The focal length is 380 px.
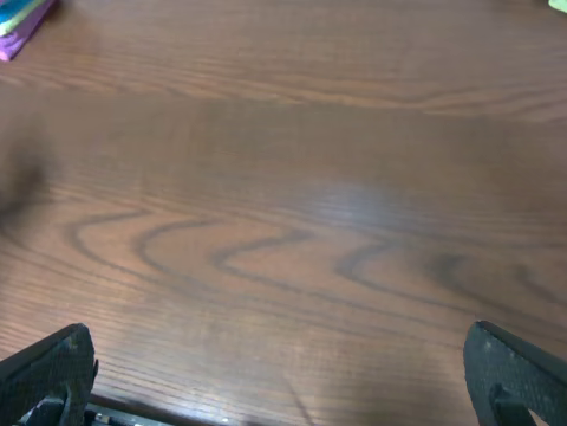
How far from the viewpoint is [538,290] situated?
0.37 metres

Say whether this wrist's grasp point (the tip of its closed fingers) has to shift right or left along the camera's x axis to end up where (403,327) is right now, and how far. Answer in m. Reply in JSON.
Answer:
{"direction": "right", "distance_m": 0.118}

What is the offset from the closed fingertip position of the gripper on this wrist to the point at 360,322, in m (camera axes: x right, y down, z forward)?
(0.078, 0.073, 0.283)

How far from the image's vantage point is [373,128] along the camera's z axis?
474 mm

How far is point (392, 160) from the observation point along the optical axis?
1.483 ft

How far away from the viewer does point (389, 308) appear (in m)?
0.38

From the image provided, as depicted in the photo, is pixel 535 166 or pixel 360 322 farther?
pixel 535 166

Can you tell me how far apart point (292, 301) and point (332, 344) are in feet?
0.19

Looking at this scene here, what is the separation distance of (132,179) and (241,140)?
14.6 cm

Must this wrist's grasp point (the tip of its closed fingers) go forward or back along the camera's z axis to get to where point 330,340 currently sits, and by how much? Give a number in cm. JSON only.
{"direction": "forward", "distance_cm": 27.9}

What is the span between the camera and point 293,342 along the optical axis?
0.38m

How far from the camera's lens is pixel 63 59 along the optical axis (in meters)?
0.59

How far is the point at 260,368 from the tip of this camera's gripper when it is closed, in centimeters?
29.9

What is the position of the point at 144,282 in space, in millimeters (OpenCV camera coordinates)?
(-154, 77, 420)

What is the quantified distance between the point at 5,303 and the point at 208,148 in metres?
0.30

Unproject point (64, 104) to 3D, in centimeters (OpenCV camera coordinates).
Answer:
(-32.2, -15.9, 55.0)

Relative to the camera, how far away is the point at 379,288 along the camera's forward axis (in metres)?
0.39

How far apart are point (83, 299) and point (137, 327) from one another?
76 millimetres

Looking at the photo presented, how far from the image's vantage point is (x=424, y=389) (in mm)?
347

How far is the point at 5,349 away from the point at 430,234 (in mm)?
474

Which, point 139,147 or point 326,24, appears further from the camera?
point 326,24

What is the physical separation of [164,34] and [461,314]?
0.56 metres

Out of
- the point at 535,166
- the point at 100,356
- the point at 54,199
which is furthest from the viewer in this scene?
the point at 54,199

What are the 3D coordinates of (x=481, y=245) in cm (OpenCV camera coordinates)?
(20.3, 3.3, 39.8)

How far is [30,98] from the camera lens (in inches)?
22.15

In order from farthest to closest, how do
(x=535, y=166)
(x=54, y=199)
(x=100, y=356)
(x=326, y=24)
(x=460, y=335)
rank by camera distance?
1. (x=326, y=24)
2. (x=54, y=199)
3. (x=535, y=166)
4. (x=100, y=356)
5. (x=460, y=335)
